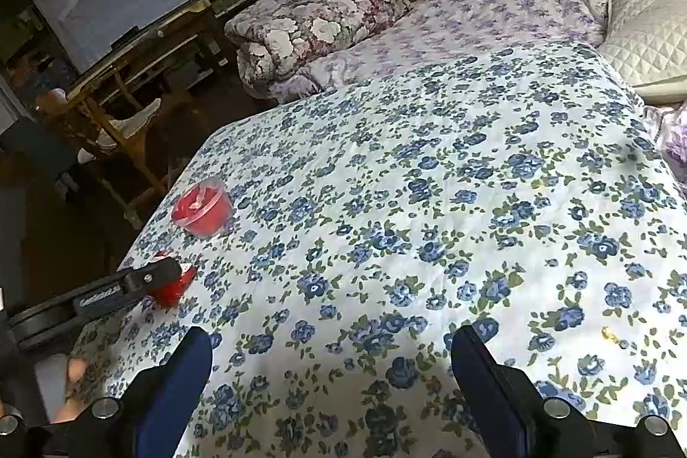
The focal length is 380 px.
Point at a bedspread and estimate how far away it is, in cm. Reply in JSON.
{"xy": [455, 214], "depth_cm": 21.9}
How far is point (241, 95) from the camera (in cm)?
231.6
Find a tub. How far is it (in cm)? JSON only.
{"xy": [203, 208], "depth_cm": 30.1}
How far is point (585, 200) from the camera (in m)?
0.181
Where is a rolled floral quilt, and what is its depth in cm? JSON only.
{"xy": [332, 16], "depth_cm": 114.1}
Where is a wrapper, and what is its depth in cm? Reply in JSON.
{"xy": [175, 288], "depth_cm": 26.8}
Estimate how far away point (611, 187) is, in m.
0.177
